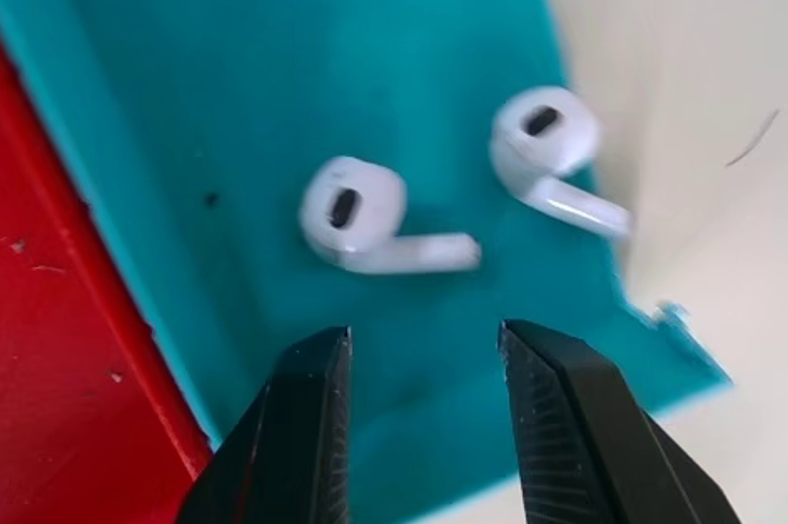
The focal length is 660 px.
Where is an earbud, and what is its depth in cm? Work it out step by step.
Location: (545, 132)
Edges: (527, 90), (573, 225)
Apparent size = √((573 − 527)² + (225 − 90)²) = 143 px
Physical size ≈ 2.7 cm
Distance from the camera = focal length × physical size / apparent size = 660 × 2.7 / 143 = 12.5 cm
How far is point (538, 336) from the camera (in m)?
0.089
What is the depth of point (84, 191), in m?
0.089
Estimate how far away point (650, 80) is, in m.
0.133
